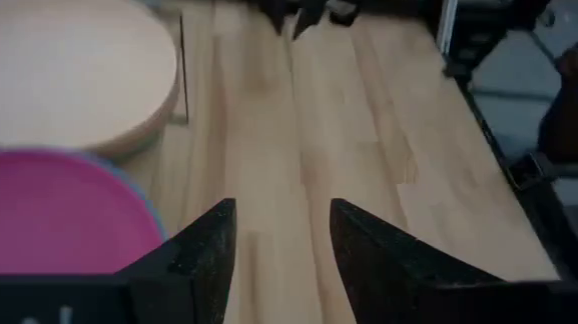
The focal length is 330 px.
Q1. What is the two-direction offset between the gripper axis and the tan plate seen at <58, 55> (meters)?
A1. Left by 0.180 m and up by 0.045 m

Q2. How far laterally do the gripper fingers have to travel to be aligned with the pink plate seen at <40, 215> (meters)?
A2. Left by 0.148 m

Q3. would 0.3 m of forward travel leave the gripper short of the tan plate seen at <58, 55>
A3. No

